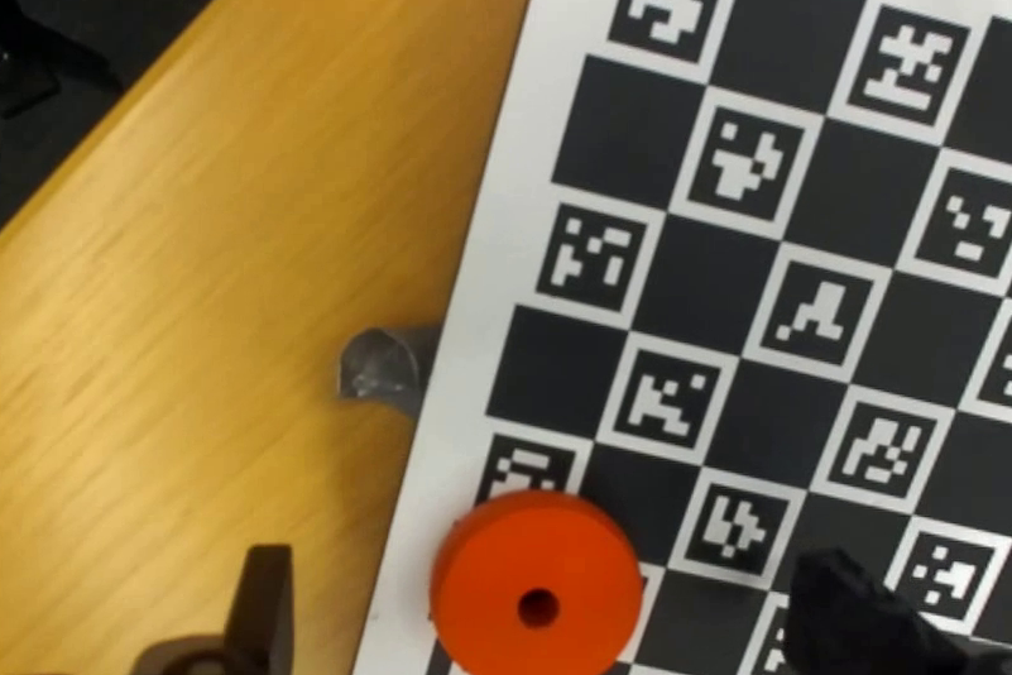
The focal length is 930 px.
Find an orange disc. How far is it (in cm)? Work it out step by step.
Position in the image: (536, 568)
Edge pixels: (431, 593), (641, 593)
Span in the image = 641 - 431 = 210 px
Physical span ≈ 3.6 cm
Distance from the camera = focal length · physical span / span in the image = 930 · 3.6 / 210 = 15.9 cm
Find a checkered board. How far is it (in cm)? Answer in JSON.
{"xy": [811, 321], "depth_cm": 15.8}
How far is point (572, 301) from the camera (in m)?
0.157
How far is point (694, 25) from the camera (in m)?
0.145
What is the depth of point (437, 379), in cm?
16.1
